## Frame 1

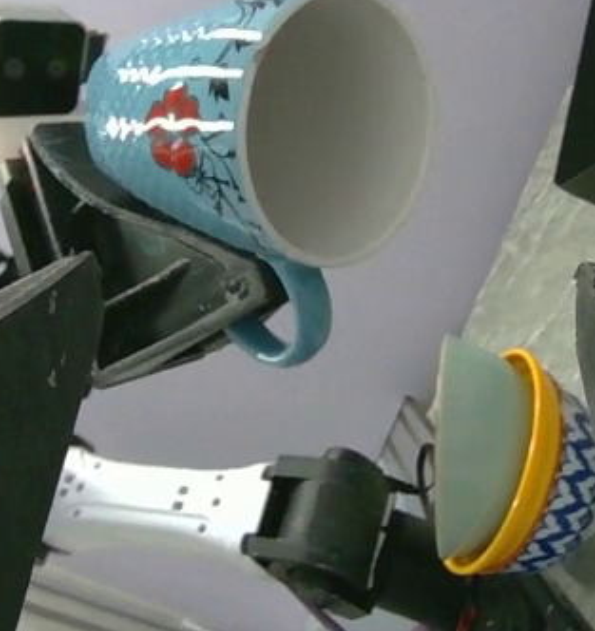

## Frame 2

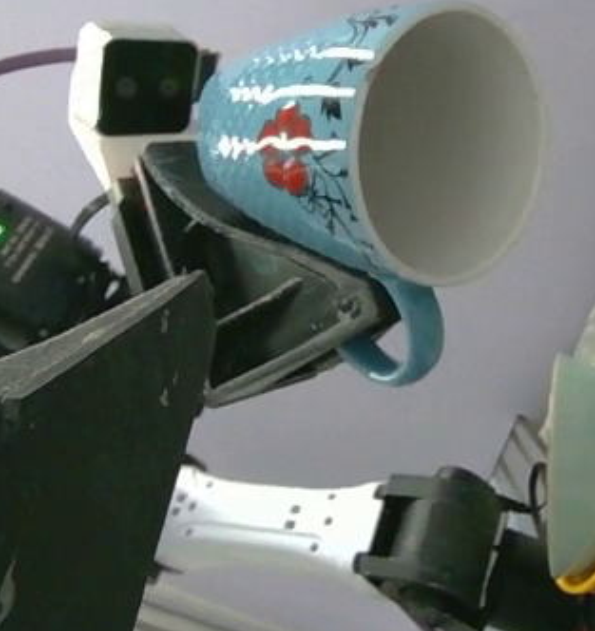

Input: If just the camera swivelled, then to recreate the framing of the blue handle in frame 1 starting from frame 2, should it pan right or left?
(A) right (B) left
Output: A
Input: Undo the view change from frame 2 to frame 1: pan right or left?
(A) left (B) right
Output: A
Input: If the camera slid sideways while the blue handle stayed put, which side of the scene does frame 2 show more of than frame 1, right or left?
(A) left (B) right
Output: A
